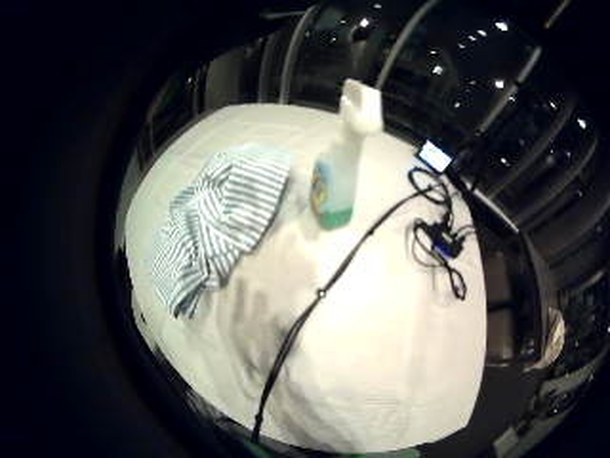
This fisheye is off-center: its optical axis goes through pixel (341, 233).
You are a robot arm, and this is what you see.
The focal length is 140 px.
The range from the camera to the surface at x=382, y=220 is 272 millimetres.
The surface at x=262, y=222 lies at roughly 200 millimetres from the camera.
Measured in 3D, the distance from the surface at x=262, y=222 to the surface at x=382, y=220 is 211 millimetres.
